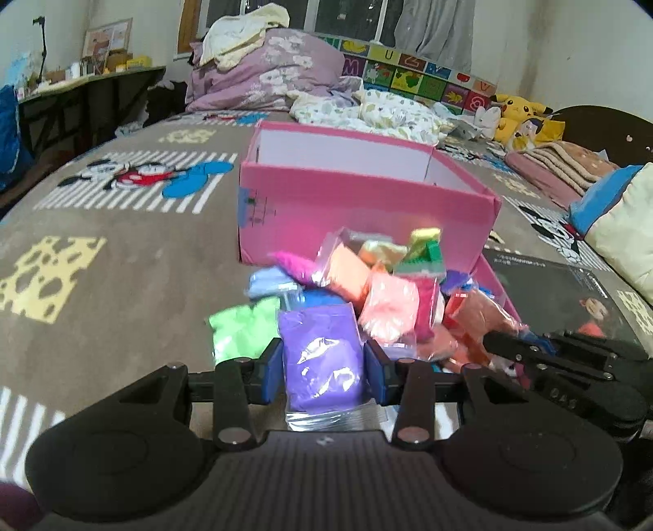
Prompt: What's the depth of the spot at pixel <474, 356> in this frame? A rough figure will do.
Response: 23 cm

Prompt: Does the spot at pixel <373, 356> or the spot at pixel <378, 278> sit farther from the camera?
Response: the spot at pixel <378, 278>

Prompt: What's the length of the vector from the spot at pixel <378, 278> to the spot at pixel <445, 416>? A rough figure will do.
Response: 12 cm

Prompt: Find the distance between the spot at pixel <356, 31> and the camera. A rough figure will do.
Response: 134 cm

Prompt: What's the distance from my viewpoint to the spot at pixel <511, 259>? A rough figure will do.
Response: 35 cm

Prompt: Which is the closer of the two, the spot at pixel <445, 416> or the spot at pixel <385, 80>?
Response: the spot at pixel <445, 416>

Prompt: Taking depth into account, what's the distance between the spot at pixel <385, 80> and the spot at pixel <511, 259>? A rough figure will do.
Response: 163 cm

